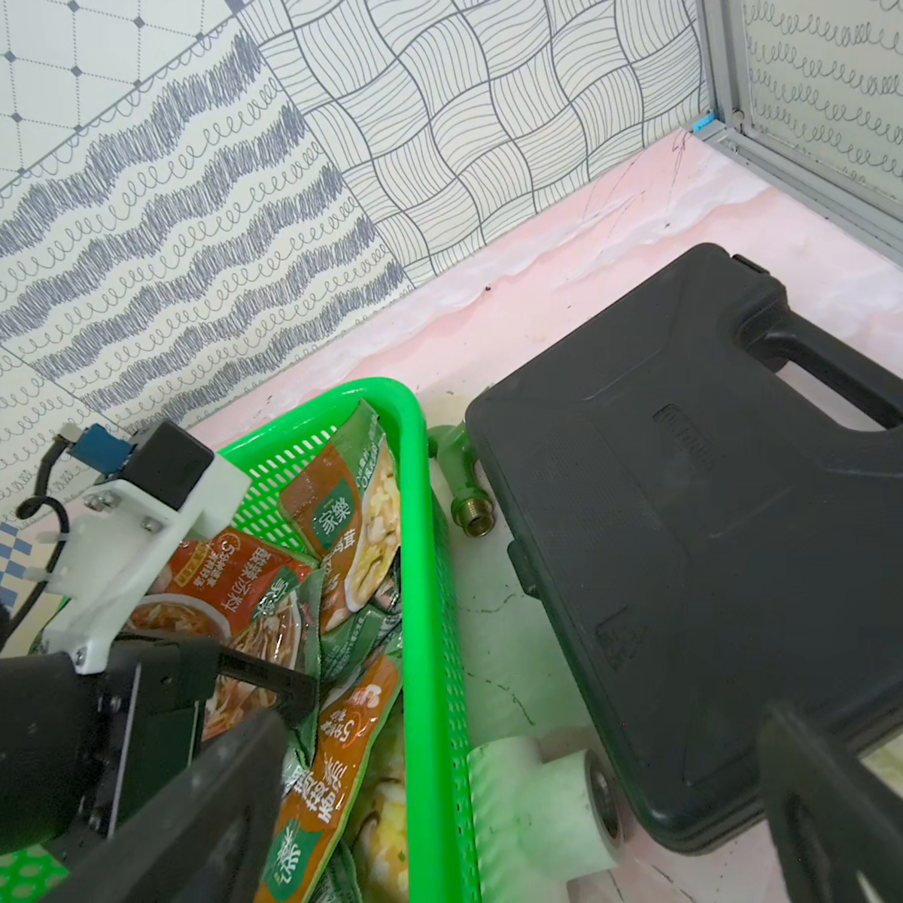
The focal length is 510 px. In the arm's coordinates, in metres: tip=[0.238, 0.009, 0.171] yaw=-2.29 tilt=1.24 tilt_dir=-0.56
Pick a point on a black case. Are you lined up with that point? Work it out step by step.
Black case: at (816, 546)
Spot straight below the gripper: (644, 816)
Gap right in the image: about 0.076 m
Gap up in the image: about 0.072 m
Image right, in the arm's axes = (cos(yaw), sin(yaw)) = (cos(-2.29), sin(-2.29)) = (-0.659, -0.752)
Image up, in the arm's axes = (-sin(yaw), cos(yaw)) = (0.752, -0.659)
Move = gap right * image right + gap up * image up = 0.076 * (-0.659, -0.752) + 0.072 * (0.752, -0.659) = (0.004, -0.105) m
Goal = tip + move = (0.238, 0.009) + (0.004, -0.105) = (0.242, -0.096) m
Distance to move = sqrt(0.004^2 + (-0.105)^2) = 0.105 m
Lined up (within 0.02 m)? 0.105 >= 0.02, so no
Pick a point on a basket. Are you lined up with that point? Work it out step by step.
Basket: at (440, 626)
Spot straight below the gripper: (644, 816)
Gap right in the image: about -0.064 m
Gap up in the image: about 0.057 m
Image right, in the arm's axes = (cos(yaw), sin(yaw)) = (cos(-2.29), sin(-2.29)) = (-0.659, -0.752)
Image up, in the arm's axes = (-sin(yaw), cos(yaw)) = (0.752, -0.659)
Move = gap right * image right + gap up * image up = -0.064 * (-0.659, -0.752) + 0.057 * (0.752, -0.659) = (0.085, 0.011) m
Goal = tip + move = (0.238, 0.009) + (0.085, 0.011) = (0.323, 0.020) m
Distance to move = sqrt(0.085^2 + 0.011^2) = 0.086 m
Lined up (within 0.02 m)? 0.086 >= 0.02, so no
